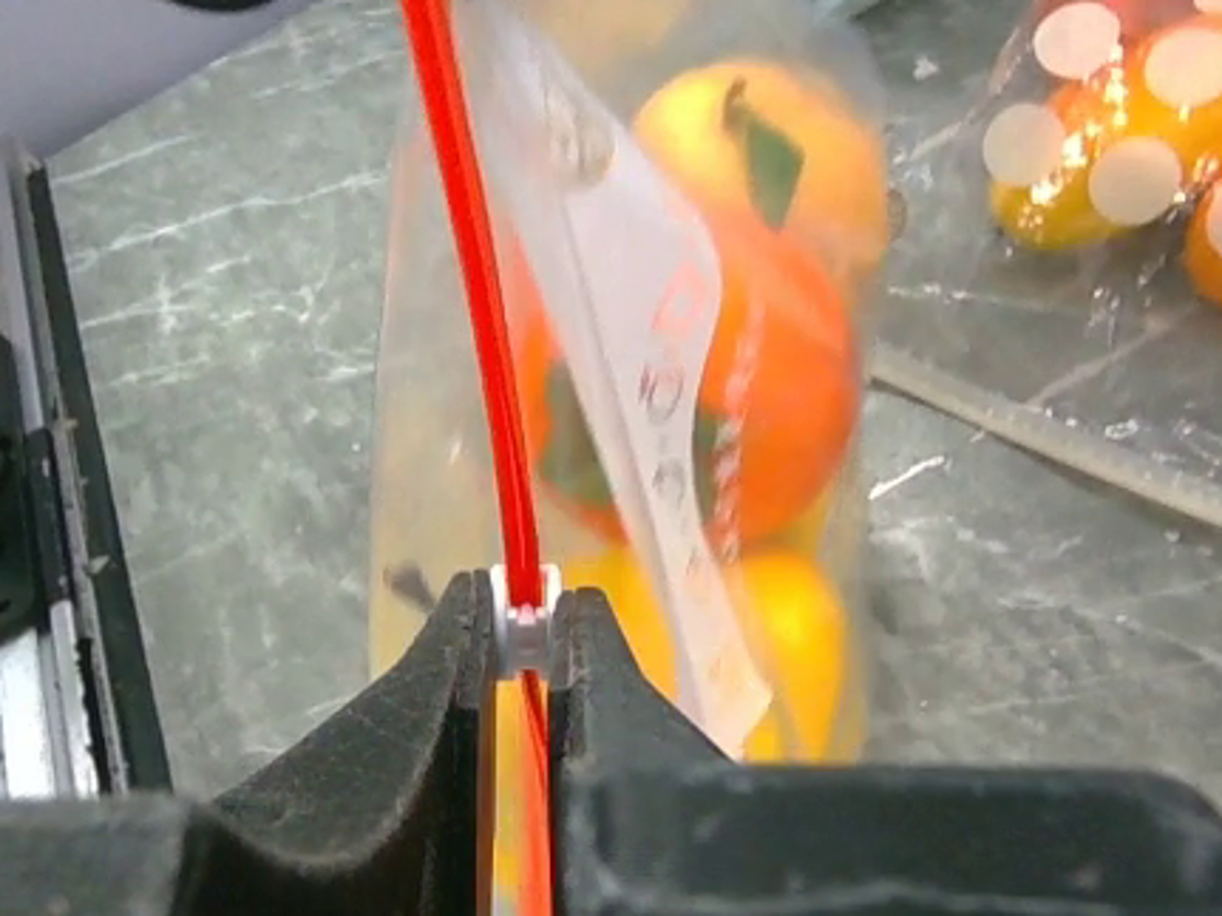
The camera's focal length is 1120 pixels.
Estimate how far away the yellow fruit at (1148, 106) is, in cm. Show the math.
True size ≈ 5.3 cm
Edges: (1123, 59), (1192, 189)
Size in the image = √((1192 - 1123)² + (189 - 59)²) = 147 px
Distance from the camera = focal length × true size / size in the image = 1120 × 5.3 / 147 = 40.4 cm
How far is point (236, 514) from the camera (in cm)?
49.8
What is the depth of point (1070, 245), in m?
0.41
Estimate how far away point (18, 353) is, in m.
0.60
